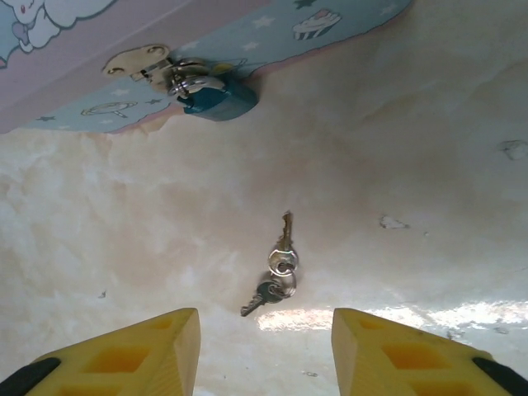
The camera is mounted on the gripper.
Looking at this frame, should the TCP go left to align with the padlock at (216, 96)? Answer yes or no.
yes

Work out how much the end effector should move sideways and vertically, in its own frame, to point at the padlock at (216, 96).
1.9 cm to the left, then 5.4 cm up

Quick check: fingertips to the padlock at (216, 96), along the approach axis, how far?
approximately 6.6 cm

